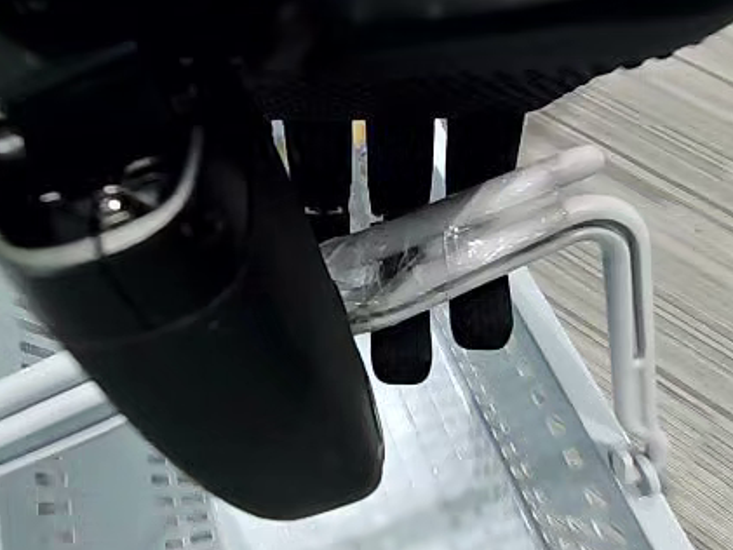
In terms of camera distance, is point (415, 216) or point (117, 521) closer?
point (415, 216)

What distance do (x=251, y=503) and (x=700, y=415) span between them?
745 millimetres

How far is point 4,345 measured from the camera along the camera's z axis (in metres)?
0.246

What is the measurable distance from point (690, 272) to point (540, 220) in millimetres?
792

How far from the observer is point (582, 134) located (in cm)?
91.1

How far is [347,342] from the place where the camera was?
7.6cm

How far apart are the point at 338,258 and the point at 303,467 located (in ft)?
0.132

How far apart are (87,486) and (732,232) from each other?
0.897 meters

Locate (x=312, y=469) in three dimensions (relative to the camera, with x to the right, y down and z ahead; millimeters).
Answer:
(-8, 28, 75)

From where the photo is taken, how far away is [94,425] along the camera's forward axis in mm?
105

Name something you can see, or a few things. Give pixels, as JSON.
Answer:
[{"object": "basket handle", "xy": [535, 221]}]

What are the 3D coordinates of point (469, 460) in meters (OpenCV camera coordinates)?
(0.072, 0.131, 0.371)

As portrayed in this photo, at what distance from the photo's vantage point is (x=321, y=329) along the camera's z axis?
2.71 inches

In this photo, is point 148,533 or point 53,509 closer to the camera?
point 53,509

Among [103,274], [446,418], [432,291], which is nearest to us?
[103,274]

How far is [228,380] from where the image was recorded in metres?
0.061

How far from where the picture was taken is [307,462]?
0.242 ft

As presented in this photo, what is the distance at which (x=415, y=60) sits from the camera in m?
0.060
